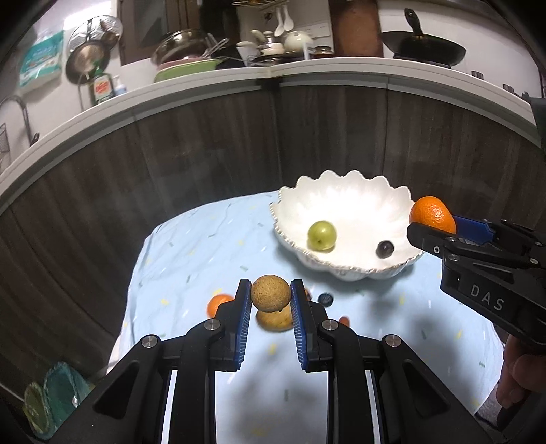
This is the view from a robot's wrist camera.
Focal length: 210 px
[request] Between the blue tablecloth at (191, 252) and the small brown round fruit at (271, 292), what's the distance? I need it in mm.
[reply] 309 millimetres
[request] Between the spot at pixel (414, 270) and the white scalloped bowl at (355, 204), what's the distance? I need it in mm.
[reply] 194 millimetres
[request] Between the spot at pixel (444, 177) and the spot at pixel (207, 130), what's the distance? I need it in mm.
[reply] 617 millimetres
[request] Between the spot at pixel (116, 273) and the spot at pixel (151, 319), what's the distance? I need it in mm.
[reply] 317 millimetres
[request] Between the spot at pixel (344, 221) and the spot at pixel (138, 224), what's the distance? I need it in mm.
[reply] 499 millimetres
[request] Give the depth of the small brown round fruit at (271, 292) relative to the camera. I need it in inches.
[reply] 4 inches
